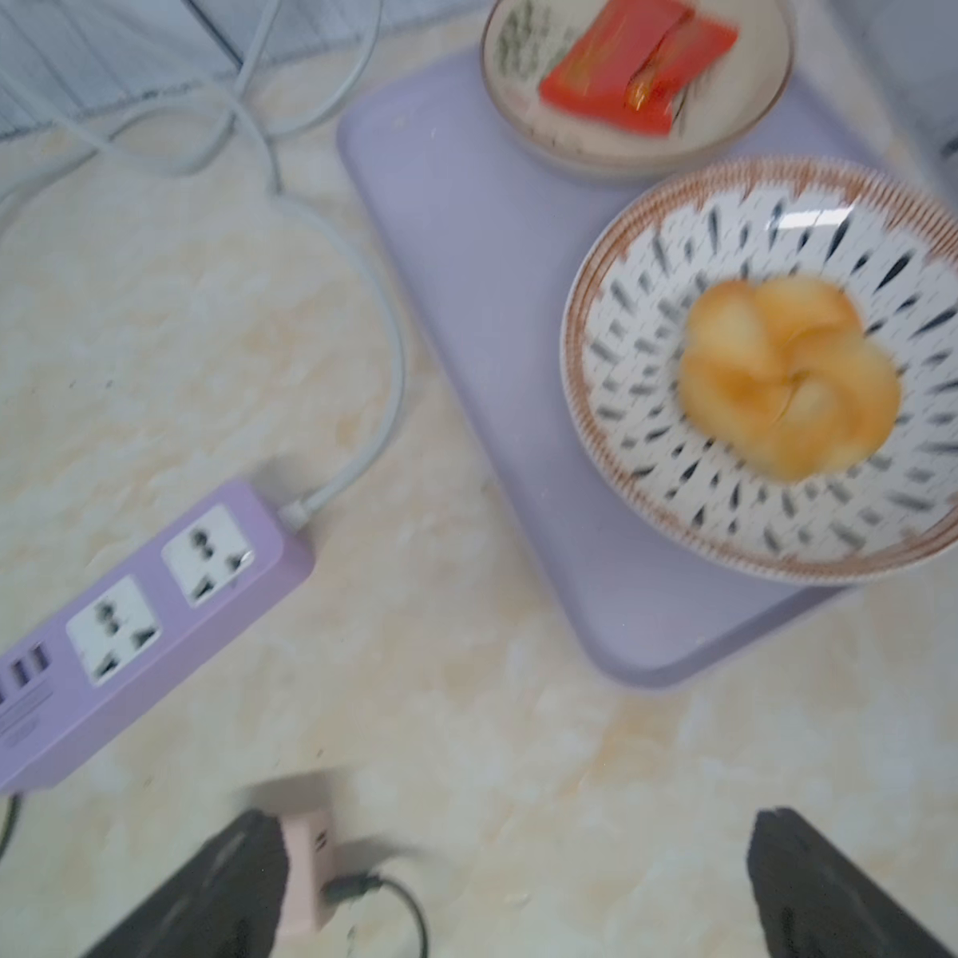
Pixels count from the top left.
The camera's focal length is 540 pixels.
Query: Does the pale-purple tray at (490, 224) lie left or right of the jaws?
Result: left
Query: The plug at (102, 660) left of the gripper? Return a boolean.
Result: True
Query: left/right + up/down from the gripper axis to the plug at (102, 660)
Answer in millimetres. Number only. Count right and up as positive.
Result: [-176, -71]
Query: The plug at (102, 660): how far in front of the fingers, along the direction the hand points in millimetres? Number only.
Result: 108
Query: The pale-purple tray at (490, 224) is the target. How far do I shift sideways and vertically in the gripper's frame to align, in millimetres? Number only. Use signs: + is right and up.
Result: [-18, 79]
